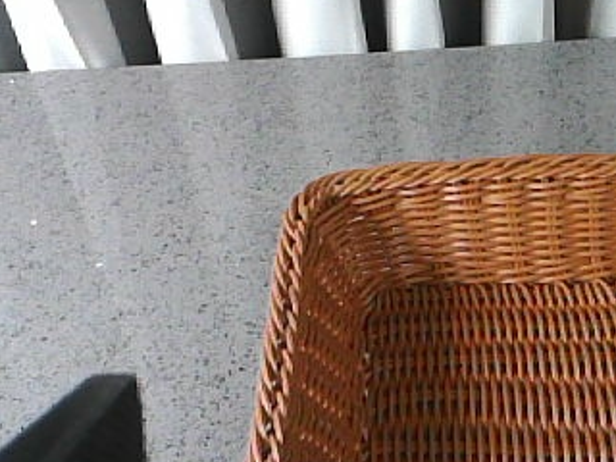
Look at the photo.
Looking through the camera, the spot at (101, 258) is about 559 millimeters away.
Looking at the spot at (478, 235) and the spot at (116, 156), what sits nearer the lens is the spot at (478, 235).
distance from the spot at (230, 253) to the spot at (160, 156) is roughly 107 millimeters
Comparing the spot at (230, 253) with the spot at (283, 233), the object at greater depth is the spot at (230, 253).
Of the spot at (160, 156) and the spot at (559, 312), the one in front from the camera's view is the spot at (559, 312).
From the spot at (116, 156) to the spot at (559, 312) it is 309 millimeters.
